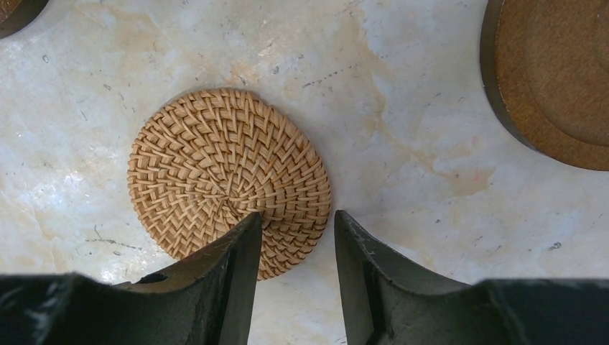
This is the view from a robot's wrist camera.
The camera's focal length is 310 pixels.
### Lateral offset direction of the woven tan coaster near (x=225, y=162) relative to the TCP: left or right?
left

### What is the forward (approach-axis) distance from the jaw tips to the dark brown coaster near (x=544, y=41) in m?
0.027

### gripper to the dark brown coaster near (x=544, y=41): go left or go right?
right

### The woven tan coaster near (x=225, y=162) is how far from the camera in m?
0.142

